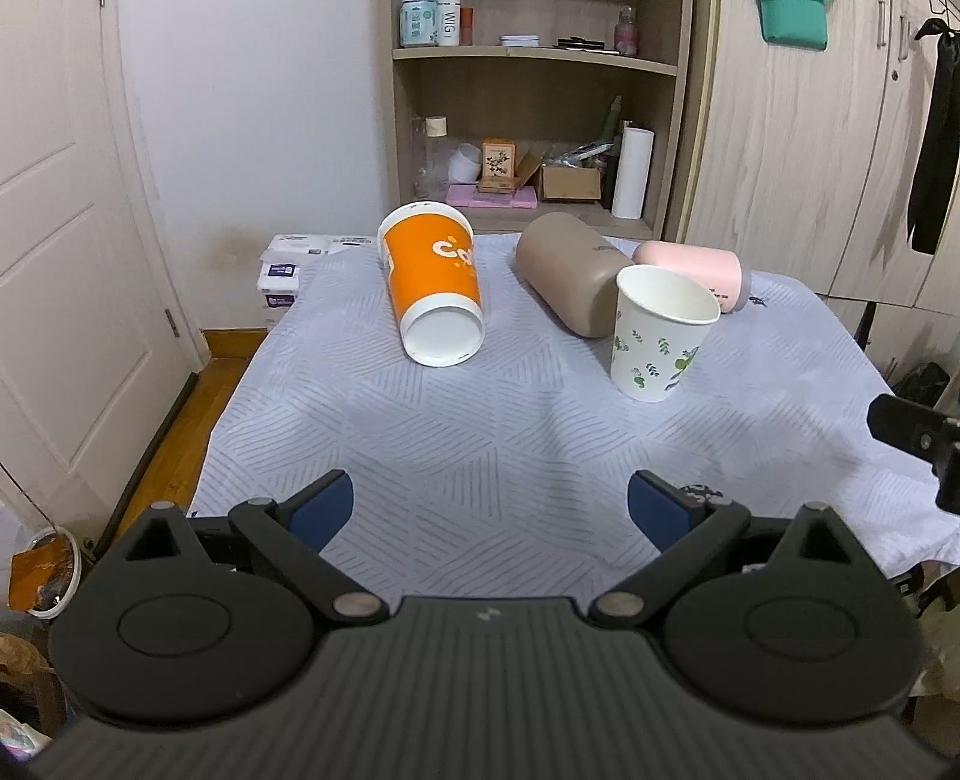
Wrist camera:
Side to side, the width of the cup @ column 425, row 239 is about 67 mm.
